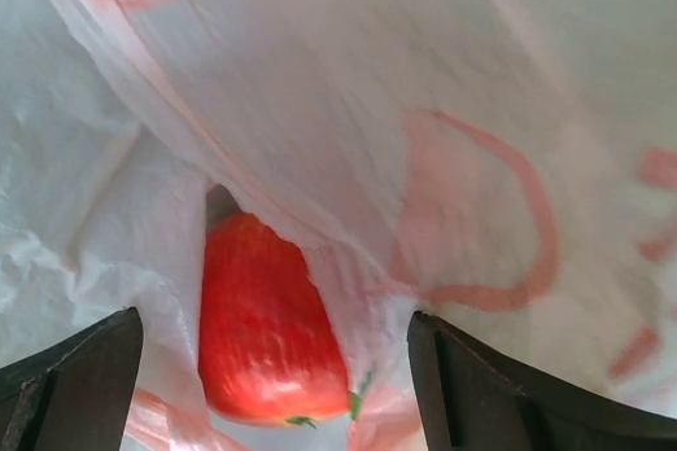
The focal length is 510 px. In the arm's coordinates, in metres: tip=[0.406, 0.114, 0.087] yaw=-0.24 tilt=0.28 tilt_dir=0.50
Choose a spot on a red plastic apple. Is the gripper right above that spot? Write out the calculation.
Red plastic apple: pixel (256, 314)
Spot straight below the gripper: (276, 323)
Error right in the picture ≈ -0.005 m
Error up in the picture ≈ 0.002 m
Picture right, in the arm's axes = (cos(yaw), sin(yaw)) = (cos(-0.24), sin(-0.24)) = (0.971, -0.238)
Picture up, in the arm's axes = (-sin(yaw), cos(yaw)) = (0.238, 0.971)
Move = error right × picture right + error up × picture up = -0.005 × (0.971, -0.238) + 0.002 × (0.238, 0.971) = (-0.004, 0.003) m
New position = tip + move = (0.406, 0.114) + (-0.004, 0.003) = (0.402, 0.117) m
Length of the move = √((-0.004)² + 0.003²) = 0.005 m
Lined up (within 0.02 m)? 0.005 < 0.02, so yes
